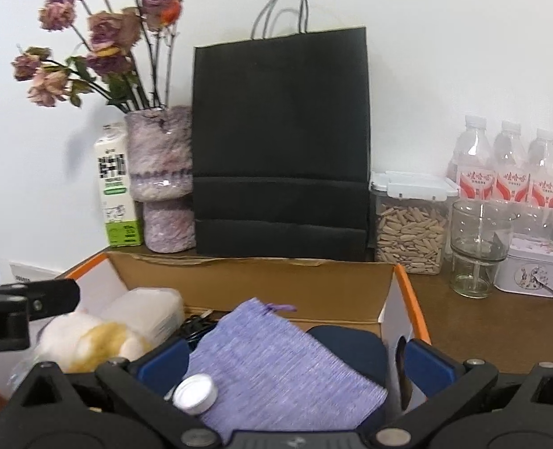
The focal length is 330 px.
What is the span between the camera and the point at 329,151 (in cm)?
41.1

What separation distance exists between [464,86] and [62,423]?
567mm

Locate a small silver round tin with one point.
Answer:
[195,394]

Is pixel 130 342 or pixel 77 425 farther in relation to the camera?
pixel 130 342

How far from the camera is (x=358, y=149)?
15.53 inches

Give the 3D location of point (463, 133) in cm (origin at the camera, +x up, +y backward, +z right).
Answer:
(15.1, -44.7, 28.7)

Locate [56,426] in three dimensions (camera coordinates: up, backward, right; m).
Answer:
(-0.039, -0.046, -0.046)

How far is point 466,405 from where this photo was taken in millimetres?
59

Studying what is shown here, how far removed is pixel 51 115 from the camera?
703 mm

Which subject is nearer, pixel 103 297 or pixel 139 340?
pixel 139 340

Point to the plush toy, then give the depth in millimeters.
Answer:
(88,341), 196 millimeters

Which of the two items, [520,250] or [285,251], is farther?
[285,251]

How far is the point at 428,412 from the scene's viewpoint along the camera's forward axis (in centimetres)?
5.7

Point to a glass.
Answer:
(477,247)

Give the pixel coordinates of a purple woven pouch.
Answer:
(278, 368)

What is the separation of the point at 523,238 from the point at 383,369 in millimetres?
322

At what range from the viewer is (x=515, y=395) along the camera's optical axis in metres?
0.056

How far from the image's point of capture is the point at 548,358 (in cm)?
22.8

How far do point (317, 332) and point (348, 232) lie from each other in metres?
0.194

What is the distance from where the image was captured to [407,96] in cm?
46.2

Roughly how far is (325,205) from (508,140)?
303 millimetres

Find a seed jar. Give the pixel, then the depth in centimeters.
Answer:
(410, 225), 41.0 centimeters
